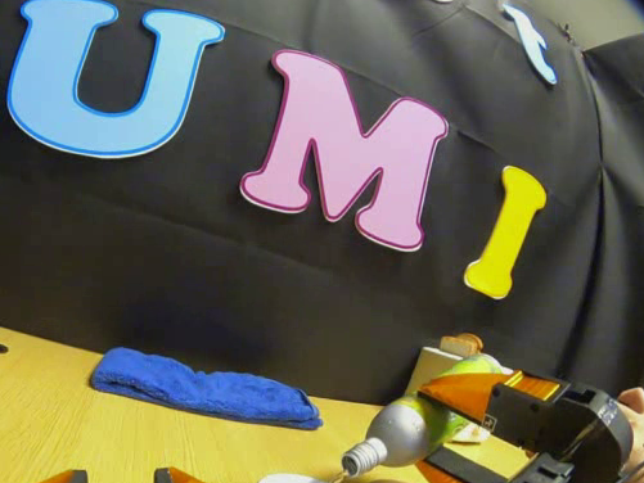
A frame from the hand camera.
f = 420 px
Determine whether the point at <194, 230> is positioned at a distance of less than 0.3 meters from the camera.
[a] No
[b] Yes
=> a
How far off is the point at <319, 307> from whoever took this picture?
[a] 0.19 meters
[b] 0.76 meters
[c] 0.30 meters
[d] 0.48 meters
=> b
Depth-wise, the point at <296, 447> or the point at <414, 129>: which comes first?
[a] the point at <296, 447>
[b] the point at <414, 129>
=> a
